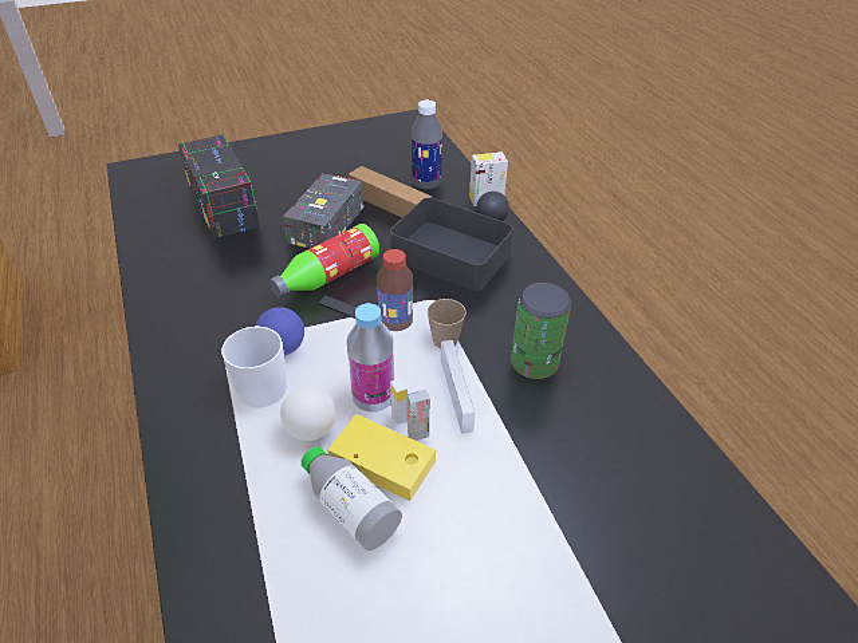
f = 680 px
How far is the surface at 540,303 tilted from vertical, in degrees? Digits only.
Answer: 89
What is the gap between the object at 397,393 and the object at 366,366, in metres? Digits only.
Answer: 0.01
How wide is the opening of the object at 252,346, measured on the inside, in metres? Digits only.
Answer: 0.07
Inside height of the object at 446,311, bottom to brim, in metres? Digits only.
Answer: 0.05
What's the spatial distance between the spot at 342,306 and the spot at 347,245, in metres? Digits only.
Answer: 0.10
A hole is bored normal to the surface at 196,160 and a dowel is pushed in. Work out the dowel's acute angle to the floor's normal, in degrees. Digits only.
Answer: 1
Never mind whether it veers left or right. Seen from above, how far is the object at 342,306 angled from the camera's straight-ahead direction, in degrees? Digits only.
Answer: 62
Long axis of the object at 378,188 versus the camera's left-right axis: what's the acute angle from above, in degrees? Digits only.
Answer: 37
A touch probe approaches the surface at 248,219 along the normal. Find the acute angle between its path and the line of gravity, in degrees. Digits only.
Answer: 90
